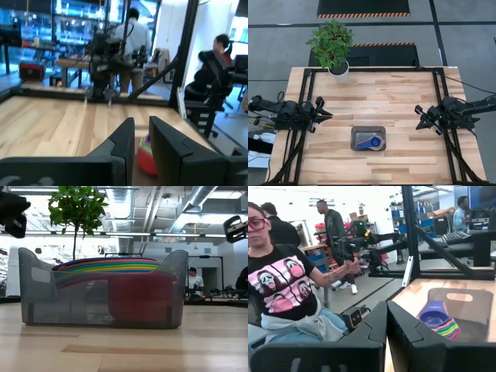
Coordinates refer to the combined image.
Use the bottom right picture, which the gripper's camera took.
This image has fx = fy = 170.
**Let me check the distance from point x=465, y=277 to the table seen at x=410, y=300. Measure in centimeters.**
27.0 cm.

**closer to camera: point x=465, y=277 or the table seen at x=410, y=300?**
The table seen at x=410, y=300.

**Please identify which of point x=467, y=289 and point x=283, y=211 is nearest the camera.**
Point x=467, y=289.

**Is point x=254, y=267 farther from the camera than point x=376, y=254? Write 1 for yes and 0 for no.**
0

**Please give distance of point x=376, y=254 from point x=254, y=267. Measure in centimeters.**
59.2 cm.

**how far away is point x=410, y=260 from the camera in this shot
Measure in centimeters.**
73.0 cm.

**Estimate the distance from the camera to point x=426, y=235. Measure in centimeters.**
67.2 cm.

